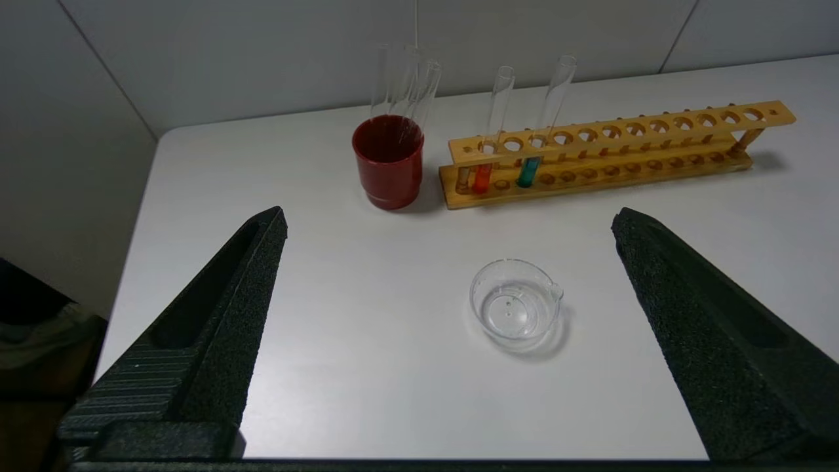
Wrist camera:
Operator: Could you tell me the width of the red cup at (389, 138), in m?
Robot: 0.073
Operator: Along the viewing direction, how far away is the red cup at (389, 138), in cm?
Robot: 51.4
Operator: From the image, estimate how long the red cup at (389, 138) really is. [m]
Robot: 0.110
